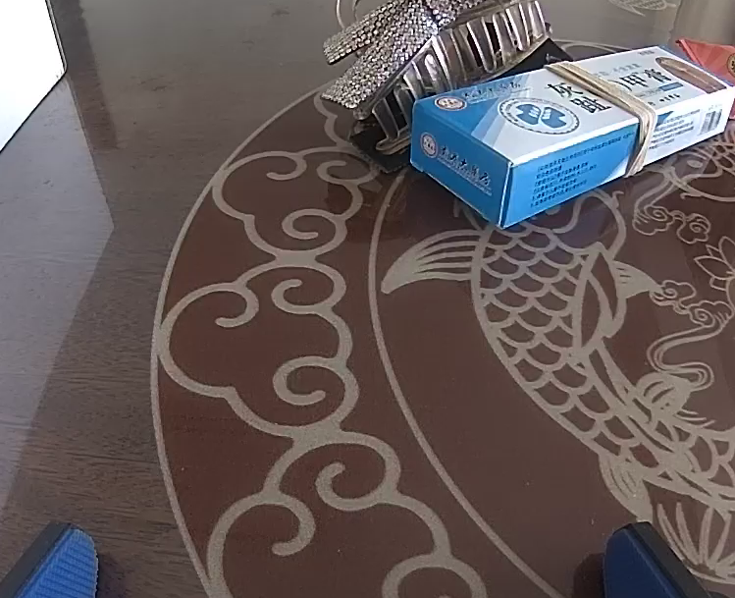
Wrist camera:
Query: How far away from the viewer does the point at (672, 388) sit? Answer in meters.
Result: 0.139 m.
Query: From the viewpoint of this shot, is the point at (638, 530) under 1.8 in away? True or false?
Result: False.
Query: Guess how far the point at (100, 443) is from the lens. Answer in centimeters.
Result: 12.5 cm.
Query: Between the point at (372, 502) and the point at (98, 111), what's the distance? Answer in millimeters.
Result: 190 mm.
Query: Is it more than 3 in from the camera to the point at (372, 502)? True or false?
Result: True.
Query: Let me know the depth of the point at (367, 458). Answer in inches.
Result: 4.9 in.
